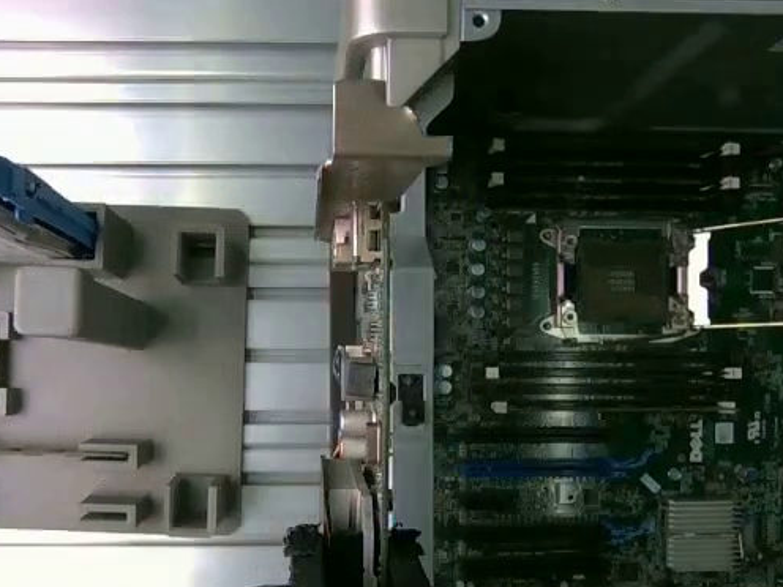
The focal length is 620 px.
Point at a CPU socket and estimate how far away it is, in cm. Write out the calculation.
Pixel: (621, 272)
Edge pixels: (556, 281), (685, 281)
Span in pixels = 685 - 556 = 129 px
Physical span ≈ 8.0 cm
Depth = focal length · physical span / span in pixels = 620 · 8.0 / 129 = 38.4 cm
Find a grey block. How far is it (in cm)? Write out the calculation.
Pixel: (62, 303)
Edge pixels: (81, 340), (89, 275)
Span in pixels = √((89 - 81)² + (340 - 275)²) = 65 px
Physical span ≈ 2.8 cm
Depth = focal length · physical span / span in pixels = 620 · 2.8 / 65 = 26.7 cm
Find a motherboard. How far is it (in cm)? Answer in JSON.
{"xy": [630, 385], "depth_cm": 38.3}
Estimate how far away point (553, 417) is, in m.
0.383
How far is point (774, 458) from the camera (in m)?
0.387
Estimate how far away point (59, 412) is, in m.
0.392
